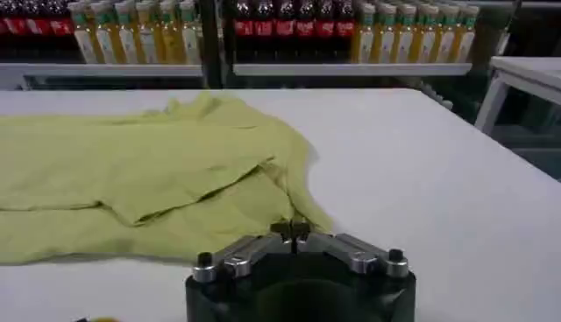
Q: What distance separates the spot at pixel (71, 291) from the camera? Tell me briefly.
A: I'd estimate 20.3 centimeters.
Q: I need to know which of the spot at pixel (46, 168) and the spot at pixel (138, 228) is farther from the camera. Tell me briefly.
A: It would be the spot at pixel (46, 168).
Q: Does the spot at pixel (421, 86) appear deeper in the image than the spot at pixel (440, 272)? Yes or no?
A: yes
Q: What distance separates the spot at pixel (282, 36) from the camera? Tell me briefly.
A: Roughly 102.6 centimeters.
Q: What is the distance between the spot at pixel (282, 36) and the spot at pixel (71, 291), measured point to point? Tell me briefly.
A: It comes to 100.1 centimeters.
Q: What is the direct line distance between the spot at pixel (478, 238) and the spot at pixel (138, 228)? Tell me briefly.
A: Just about 30.0 centimeters.
